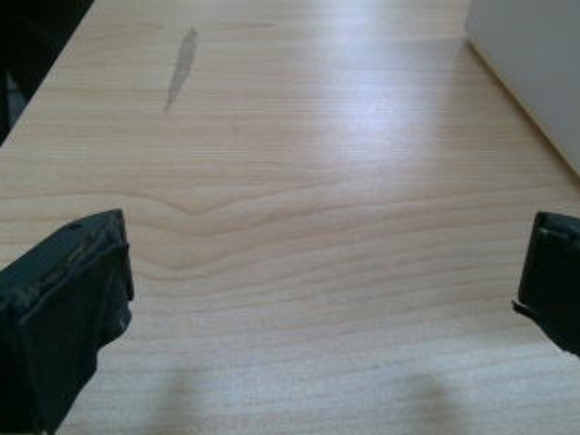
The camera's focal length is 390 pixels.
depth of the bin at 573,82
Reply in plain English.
The bin at 573,82 lies at roughly 15.9 centimeters from the camera.
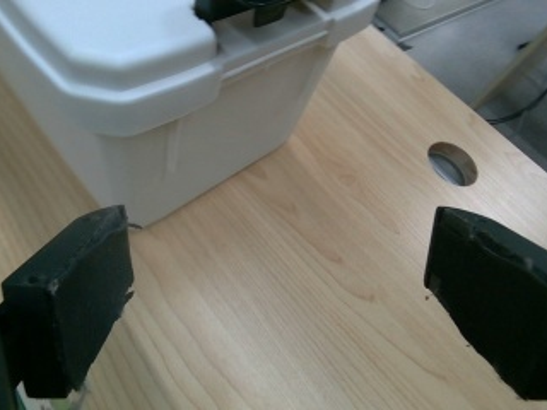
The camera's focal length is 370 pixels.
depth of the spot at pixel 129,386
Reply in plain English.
The spot at pixel 129,386 lies at roughly 19.5 centimeters from the camera.
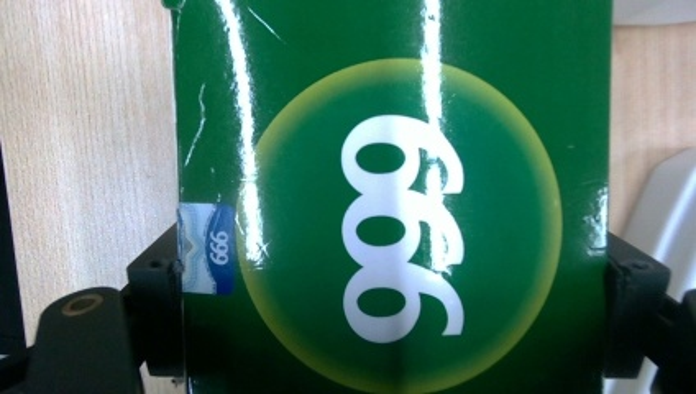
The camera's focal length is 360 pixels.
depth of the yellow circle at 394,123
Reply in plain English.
The yellow circle at 394,123 lies at roughly 5.3 centimeters from the camera.
